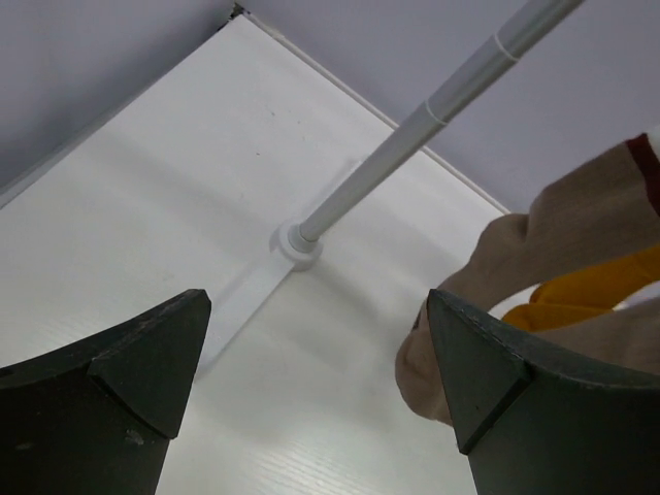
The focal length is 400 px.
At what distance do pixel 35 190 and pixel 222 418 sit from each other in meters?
0.271

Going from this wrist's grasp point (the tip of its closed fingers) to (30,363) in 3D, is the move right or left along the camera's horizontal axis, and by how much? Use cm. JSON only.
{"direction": "left", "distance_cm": 5.7}

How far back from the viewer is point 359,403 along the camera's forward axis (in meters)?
0.424

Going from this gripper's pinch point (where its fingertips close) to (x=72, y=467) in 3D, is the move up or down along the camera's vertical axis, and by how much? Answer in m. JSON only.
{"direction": "down", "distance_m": 0.024}

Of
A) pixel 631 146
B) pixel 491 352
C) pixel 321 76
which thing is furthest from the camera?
pixel 321 76

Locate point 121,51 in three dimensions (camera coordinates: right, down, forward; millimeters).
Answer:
(-226, -216, 426)

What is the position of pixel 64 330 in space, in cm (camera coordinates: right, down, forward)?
(-22.3, 6.4, 33.2)

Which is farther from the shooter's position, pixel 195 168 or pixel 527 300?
pixel 527 300

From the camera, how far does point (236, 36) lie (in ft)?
1.845

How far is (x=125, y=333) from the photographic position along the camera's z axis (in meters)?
0.100

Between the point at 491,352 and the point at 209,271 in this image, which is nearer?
the point at 491,352

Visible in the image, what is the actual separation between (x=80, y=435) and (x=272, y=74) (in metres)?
0.566

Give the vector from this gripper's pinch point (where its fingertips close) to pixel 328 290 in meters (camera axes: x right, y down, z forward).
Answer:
(0.001, 0.026, 0.314)

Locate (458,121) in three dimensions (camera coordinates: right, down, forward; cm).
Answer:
(19.9, -20.9, 63.6)

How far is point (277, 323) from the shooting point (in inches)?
16.55

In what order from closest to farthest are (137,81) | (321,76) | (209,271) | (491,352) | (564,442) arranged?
(564,442) < (491,352) < (209,271) < (137,81) < (321,76)

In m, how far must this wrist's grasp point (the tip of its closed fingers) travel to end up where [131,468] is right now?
0.077

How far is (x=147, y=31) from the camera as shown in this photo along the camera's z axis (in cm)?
44.8

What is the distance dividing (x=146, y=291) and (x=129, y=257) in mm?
38

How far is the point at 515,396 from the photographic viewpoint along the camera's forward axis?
0.082 meters

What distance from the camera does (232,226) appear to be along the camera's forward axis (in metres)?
0.441

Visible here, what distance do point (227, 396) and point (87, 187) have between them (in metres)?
0.243

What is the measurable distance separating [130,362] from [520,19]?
23.3 cm

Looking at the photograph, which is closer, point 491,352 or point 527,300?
point 491,352

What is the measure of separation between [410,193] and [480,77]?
361 mm

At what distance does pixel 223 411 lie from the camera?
1.191 feet

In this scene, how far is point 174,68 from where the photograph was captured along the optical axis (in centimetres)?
49.4
